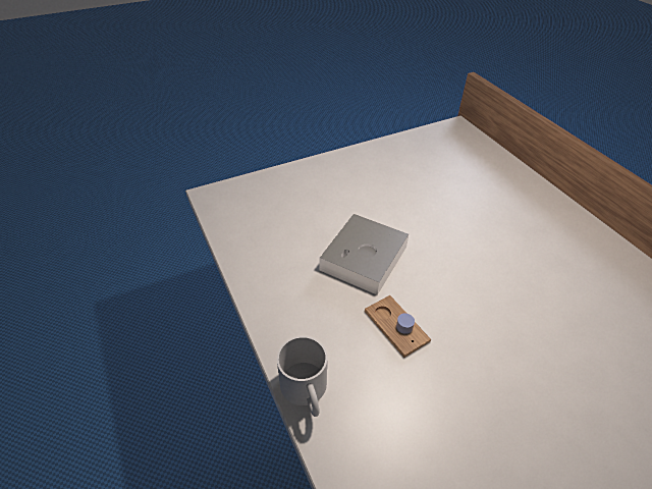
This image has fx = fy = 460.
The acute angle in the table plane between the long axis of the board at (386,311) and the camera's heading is 33°.
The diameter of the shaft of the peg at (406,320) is 3 centimetres.
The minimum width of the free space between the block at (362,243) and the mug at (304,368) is 18 centimetres.
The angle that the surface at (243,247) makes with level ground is 0°.
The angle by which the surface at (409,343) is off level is 1°.
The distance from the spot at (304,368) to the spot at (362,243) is 27 centimetres.
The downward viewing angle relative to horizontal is 46°.
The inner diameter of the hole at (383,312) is 3 centimetres.
